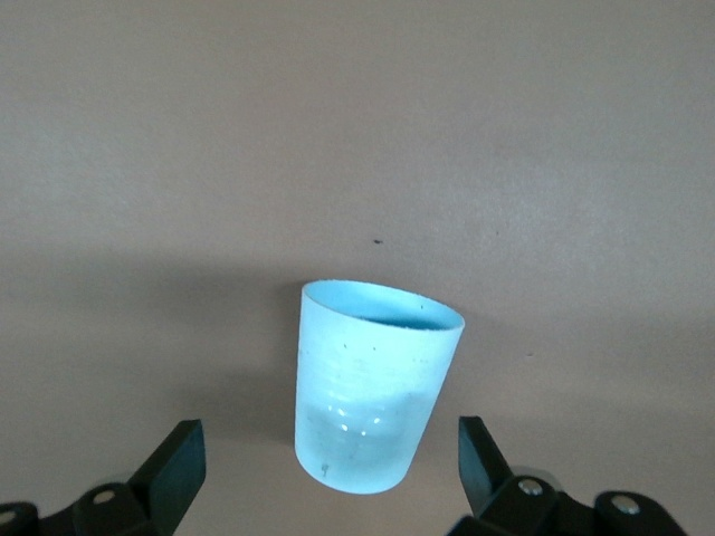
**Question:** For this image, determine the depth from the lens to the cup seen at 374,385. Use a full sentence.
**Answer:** Measured from the camera, the cup seen at 374,385 is 17.0 cm away.

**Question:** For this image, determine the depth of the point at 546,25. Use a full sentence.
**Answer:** Measured from the camera, the point at 546,25 is 22.6 cm away.

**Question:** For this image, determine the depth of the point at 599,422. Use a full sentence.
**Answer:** Measured from the camera, the point at 599,422 is 23.5 cm away.

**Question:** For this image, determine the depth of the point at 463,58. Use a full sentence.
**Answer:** Measured from the camera, the point at 463,58 is 22.8 cm away.

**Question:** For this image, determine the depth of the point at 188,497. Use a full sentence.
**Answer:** Measured from the camera, the point at 188,497 is 13.5 cm away.

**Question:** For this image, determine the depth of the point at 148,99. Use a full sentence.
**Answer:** Measured from the camera, the point at 148,99 is 23.3 cm away.

